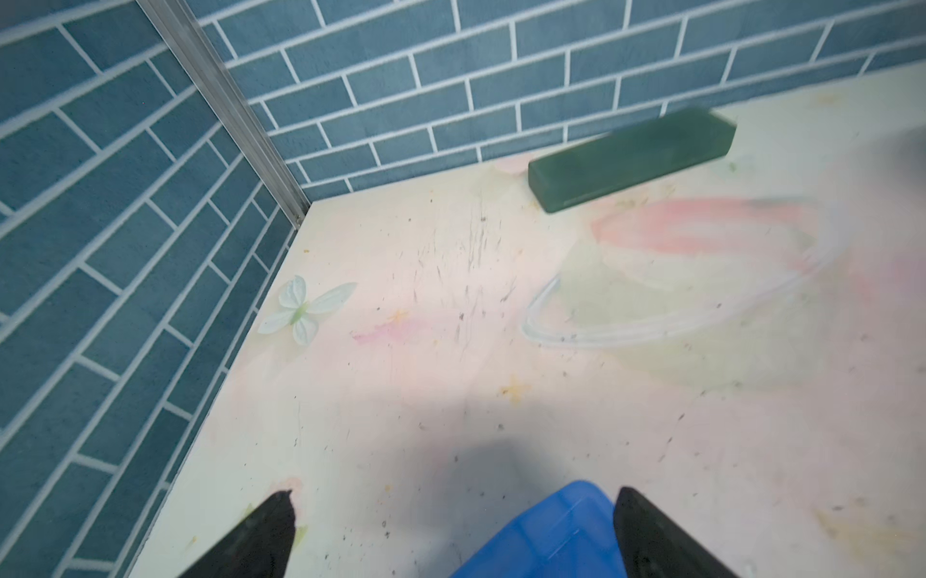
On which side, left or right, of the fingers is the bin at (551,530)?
Right
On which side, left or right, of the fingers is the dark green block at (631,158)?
Right
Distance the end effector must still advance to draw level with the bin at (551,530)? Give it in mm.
Approx. 52 millimetres
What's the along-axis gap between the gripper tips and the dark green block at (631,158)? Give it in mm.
Approx. 331 millimetres
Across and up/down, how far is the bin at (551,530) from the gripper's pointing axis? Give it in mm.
Right by 59 millimetres, down by 103 millimetres
